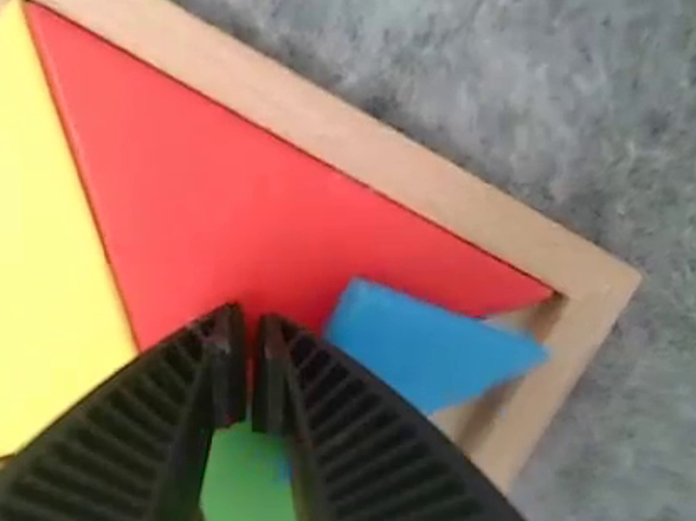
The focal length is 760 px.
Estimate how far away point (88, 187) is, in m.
0.125
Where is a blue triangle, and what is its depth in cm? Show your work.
Location: (439, 357)
Edge pixels: (328, 323), (498, 383)
Span in the image = √((498 − 328)² + (383 − 323)²) = 180 px
True span ≈ 3.2 cm
Distance from the camera = focal length × true span ÷ span in the image = 760 × 3.2 ÷ 180 = 13.5 cm
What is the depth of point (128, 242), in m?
0.127
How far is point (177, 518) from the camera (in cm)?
9.6
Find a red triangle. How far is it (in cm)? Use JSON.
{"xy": [216, 214], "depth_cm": 12.7}
